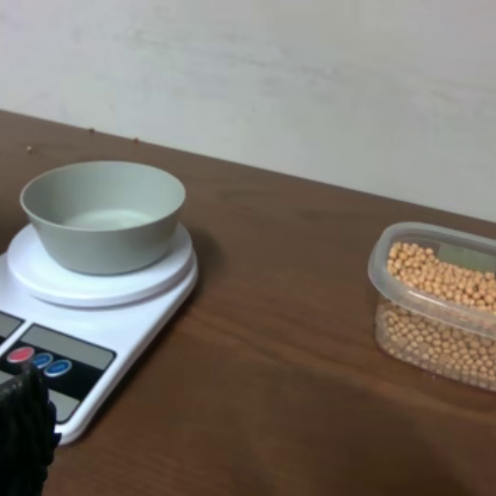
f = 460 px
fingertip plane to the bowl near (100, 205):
0.300 m
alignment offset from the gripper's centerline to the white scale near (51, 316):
0.151 m left, 0.099 m down
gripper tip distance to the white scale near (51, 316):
0.263 m
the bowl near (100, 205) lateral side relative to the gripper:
left
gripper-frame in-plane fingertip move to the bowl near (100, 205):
0.148 m left, 0.056 m down
